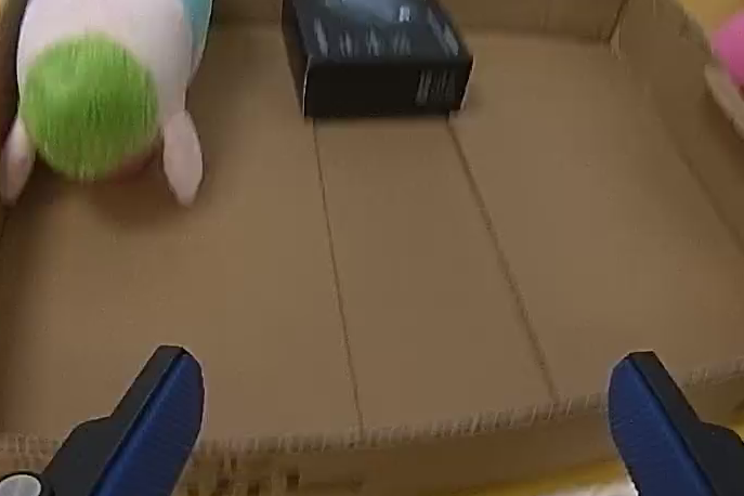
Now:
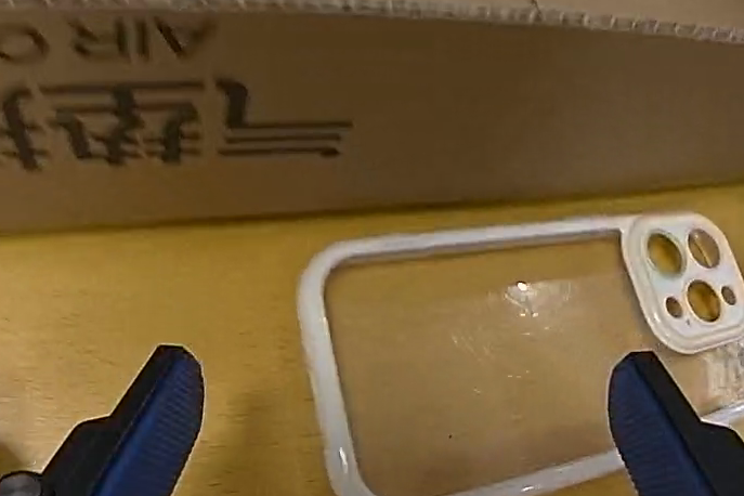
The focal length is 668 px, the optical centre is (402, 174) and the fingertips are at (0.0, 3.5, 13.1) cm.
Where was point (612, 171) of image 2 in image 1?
[582, 455]
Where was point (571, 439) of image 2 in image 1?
out of view
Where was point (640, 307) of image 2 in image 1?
out of view
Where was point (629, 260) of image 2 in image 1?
out of view
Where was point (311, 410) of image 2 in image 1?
out of view
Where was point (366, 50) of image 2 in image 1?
[369, 457]
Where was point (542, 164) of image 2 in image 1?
[521, 463]
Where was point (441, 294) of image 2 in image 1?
out of view
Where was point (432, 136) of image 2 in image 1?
[425, 476]
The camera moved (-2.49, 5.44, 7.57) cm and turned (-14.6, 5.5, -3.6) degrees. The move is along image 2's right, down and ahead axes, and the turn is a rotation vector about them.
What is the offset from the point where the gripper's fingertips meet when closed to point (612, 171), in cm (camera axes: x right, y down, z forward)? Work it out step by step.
Same point in image 1: (582, 455)
Lens distortion: too large to triangulate
Depth ≈ 20.0 cm
Right of the camera ≈ 6.5 cm
Down from the camera ≈ -0.1 cm
From the fingertips = (right, down, depth) − fingertips = (6.5, -0.1, 20.0) − (0.0, 3.5, 13.1) = (6.5, -3.6, 6.9) cm
Between the fingers? no
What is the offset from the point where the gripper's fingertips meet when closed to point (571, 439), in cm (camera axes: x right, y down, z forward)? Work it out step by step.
Same point in image 1: out of view, so can't triangulate
Depth ≈ 17.1 cm
Right of the camera ≈ 4.7 cm
Down from the camera ≈ 7.3 cm
From the fingertips = (right, down, depth) − fingertips = (4.7, 7.3, 17.1) − (0.0, 3.5, 13.1) = (4.7, 3.8, 4.0) cm
Between the fingers? no
